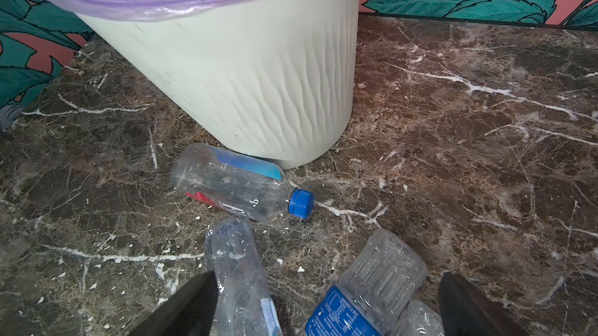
Relative to the blue label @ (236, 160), is the gripper on the right or the left in this photo?
(A) right (B) left
A
Which of these two is closer to the gripper's fingertips: the blue-capped bottle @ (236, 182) or the blue cap @ (301, 205)?
(A) the blue cap (B) the blue-capped bottle
A
Looking at this image, if the gripper moves 13 cm forward, will the fingertips travel beyond the blue label?
(A) Yes (B) No
B
